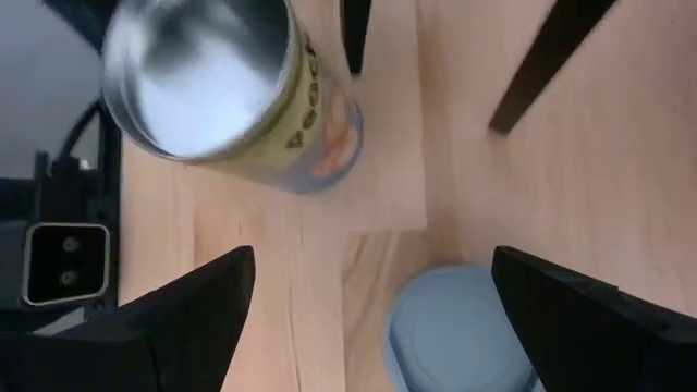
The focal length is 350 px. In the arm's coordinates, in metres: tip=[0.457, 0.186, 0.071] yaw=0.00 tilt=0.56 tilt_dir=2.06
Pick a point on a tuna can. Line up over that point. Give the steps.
Tuna can: pixel (457, 326)
Where the gripper would land: (406, 251)
Error right in the image ≈ 0.023 m
Error up in the image ≈ -0.030 m
Image right, in the arm's axes = (cos(yaw), sin(yaw)) = (cos(0.00), sin(0.00)) = (1.000, 0.000)
Image up, in the arm's axes = (-sin(yaw), cos(yaw)) = (0.000, 1.000)
Move = error right · image right + error up · image up = 0.023 · (1.000, 0.000) + (-0.030) · (0.000, 1.000) = (0.023, -0.030) m
New position = tip + move = (0.457, 0.186) + (0.023, -0.030) = (0.480, 0.156) m
Length of the move = √(0.023² + (-0.030)²) = 0.038 m
Already lined up (within 0.02 m)? 0.038 ≥ 0.02, so no
